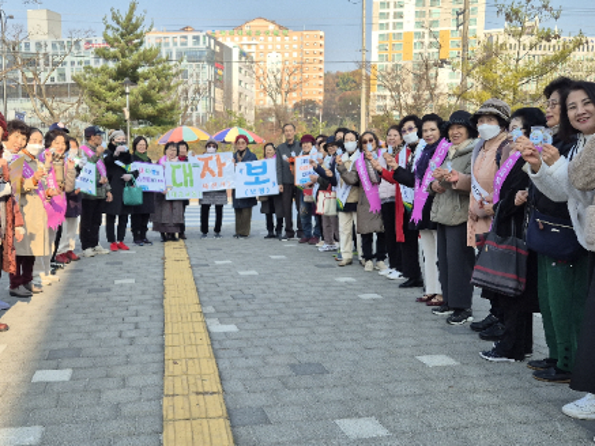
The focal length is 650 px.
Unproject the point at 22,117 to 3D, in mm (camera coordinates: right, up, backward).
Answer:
(-2946, 1131, -6823)

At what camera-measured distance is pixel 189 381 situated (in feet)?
13.2

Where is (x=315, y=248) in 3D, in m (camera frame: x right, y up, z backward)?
(0.29, -0.42, -10.90)

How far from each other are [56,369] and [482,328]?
332 centimetres

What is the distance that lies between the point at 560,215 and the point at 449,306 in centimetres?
202

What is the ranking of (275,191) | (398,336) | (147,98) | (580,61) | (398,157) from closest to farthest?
(398,336)
(398,157)
(275,191)
(580,61)
(147,98)

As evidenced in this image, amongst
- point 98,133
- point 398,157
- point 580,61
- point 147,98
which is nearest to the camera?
point 398,157

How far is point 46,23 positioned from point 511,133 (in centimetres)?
5326

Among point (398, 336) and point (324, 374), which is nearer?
point (324, 374)

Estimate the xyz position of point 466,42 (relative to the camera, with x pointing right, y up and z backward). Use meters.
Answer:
(5.29, 5.68, -20.92)

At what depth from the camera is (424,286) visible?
709 centimetres

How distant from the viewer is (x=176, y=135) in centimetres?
1790

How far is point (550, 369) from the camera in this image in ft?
13.9

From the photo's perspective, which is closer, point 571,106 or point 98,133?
point 571,106

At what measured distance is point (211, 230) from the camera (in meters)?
13.9

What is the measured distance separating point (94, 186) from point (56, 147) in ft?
6.00

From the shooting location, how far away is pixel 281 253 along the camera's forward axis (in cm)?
1025

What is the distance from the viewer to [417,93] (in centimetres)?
2969

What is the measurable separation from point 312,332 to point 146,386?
5.67 ft

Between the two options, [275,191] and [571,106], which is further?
[275,191]

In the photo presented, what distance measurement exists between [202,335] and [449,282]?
7.22 ft

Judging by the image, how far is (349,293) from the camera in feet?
23.1

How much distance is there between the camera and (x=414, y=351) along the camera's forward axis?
4.81 meters
